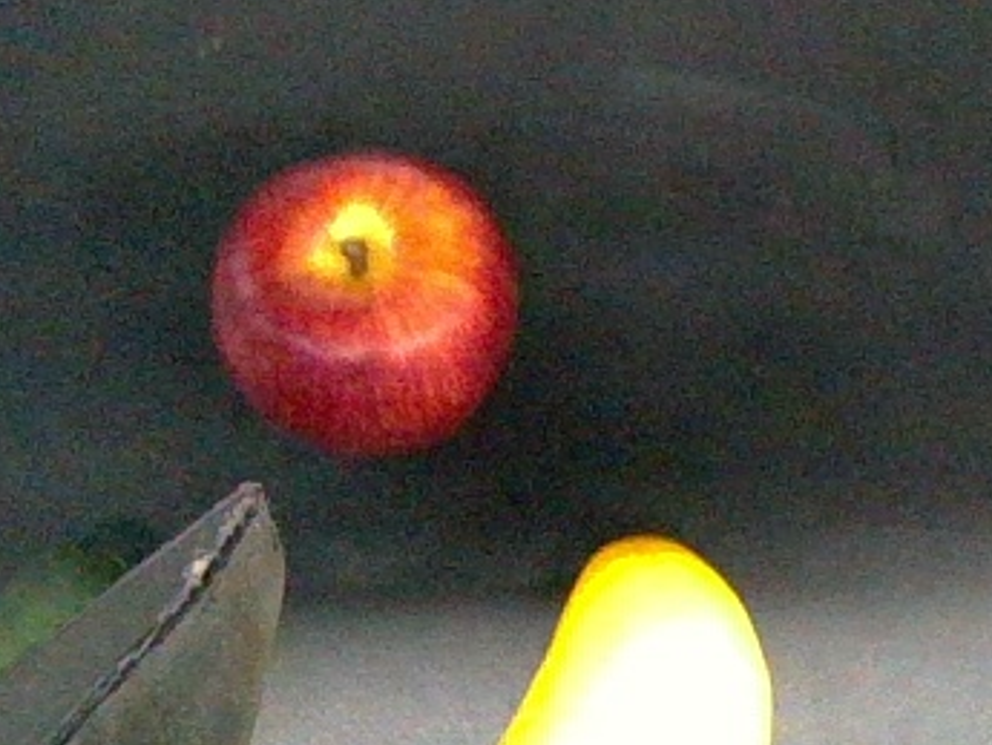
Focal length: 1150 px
How wide must the gripper open to fit around the apple at (369, 303) (millimeters)?
76 mm

How far apart, point to point, are the apple at (369, 303) and the mango at (622, 734) (millimeters)?
116 mm

Give me the depth of the mango at (622, 734). (Unit: millimeters)
255 mm

